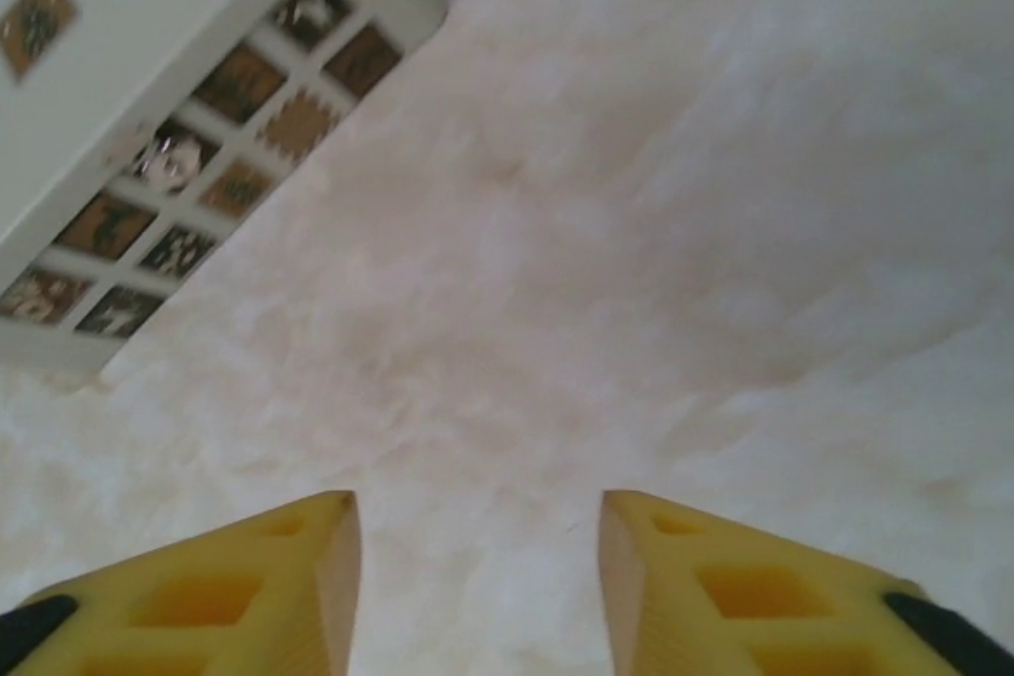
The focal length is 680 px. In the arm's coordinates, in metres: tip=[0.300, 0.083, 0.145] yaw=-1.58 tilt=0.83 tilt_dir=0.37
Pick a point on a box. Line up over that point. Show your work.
Box: pixel (77, 54)
Spot straight below the gripper: (640, 498)
Offset right in the image ~ -0.167 m
Offset up in the image ~ 0.147 m
Image right, in the arm's axes = (cos(yaw), sin(yaw)) = (cos(-1.58), sin(-1.58)) = (-0.009, -1.000)
Image up, in the arm's axes = (-sin(yaw), cos(yaw)) = (1.000, -0.009)
Move = offset right * image right + offset up * image up = -0.167 * (-0.009, -1.000) + 0.147 * (1.000, -0.009) = (0.149, 0.166) m
Goal = tip + move = (0.300, 0.083) + (0.149, 0.166) = (0.449, 0.249) m
Distance to move = sqrt(0.149**2 + 0.166**2) = 0.223 m
Lined up already (within 0.02 m)? 0.223 >= 0.02, so no
